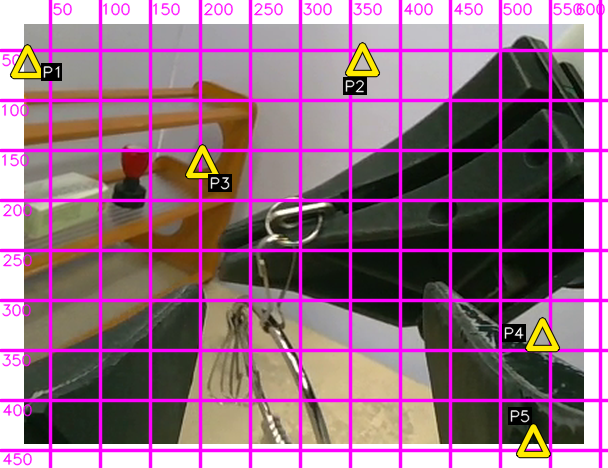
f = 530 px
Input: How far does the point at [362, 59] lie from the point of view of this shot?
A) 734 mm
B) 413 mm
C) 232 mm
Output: A
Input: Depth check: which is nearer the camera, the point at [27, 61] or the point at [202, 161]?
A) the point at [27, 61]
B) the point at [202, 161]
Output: A
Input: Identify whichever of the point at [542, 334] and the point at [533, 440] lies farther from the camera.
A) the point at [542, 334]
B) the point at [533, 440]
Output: A
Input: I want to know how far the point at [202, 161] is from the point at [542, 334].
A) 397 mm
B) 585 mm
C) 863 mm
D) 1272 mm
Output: B
